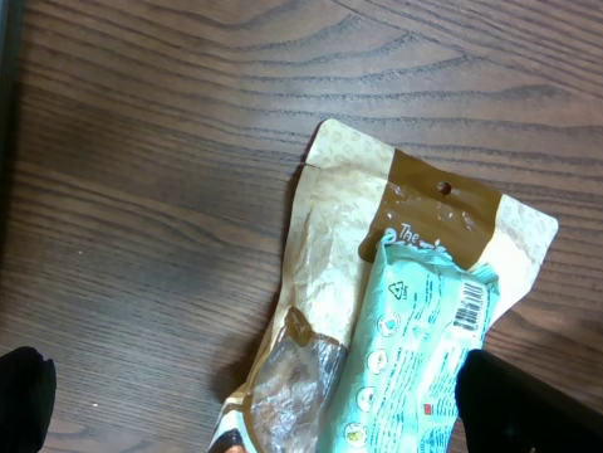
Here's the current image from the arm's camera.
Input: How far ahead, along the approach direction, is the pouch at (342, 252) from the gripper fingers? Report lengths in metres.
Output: 0.113 metres.
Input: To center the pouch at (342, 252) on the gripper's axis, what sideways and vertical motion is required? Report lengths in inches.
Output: Right: 2.1 inches, down: 1.3 inches.
